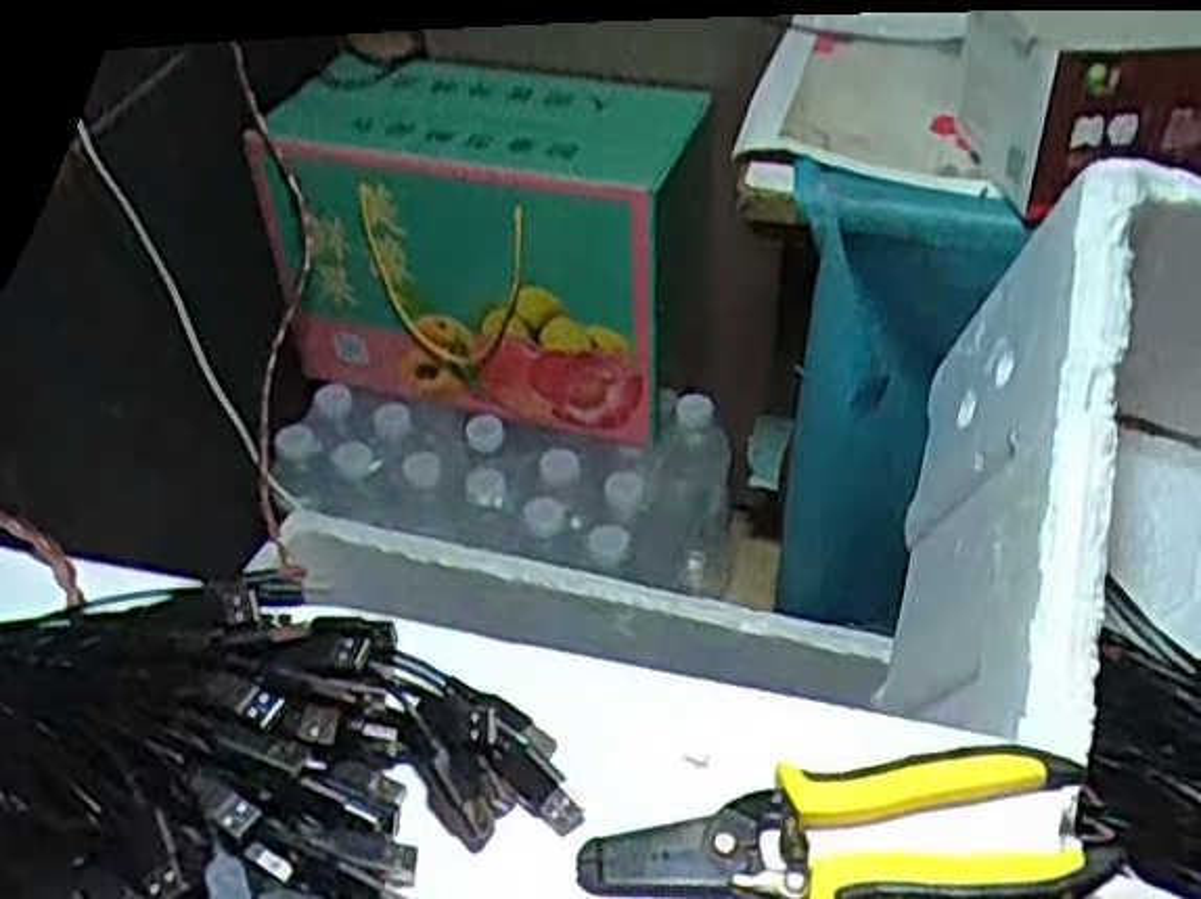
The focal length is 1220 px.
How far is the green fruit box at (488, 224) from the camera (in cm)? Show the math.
Opposite edges: (269, 131), (707, 134)
Actual size ≈ 35.2 cm
Size in the image = √((707 − 269)² + (134 − 131)²) = 438 px
Depth = focal length × actual size ÷ size in the image = 1220 × 35.2 ÷ 438 = 98.0 cm
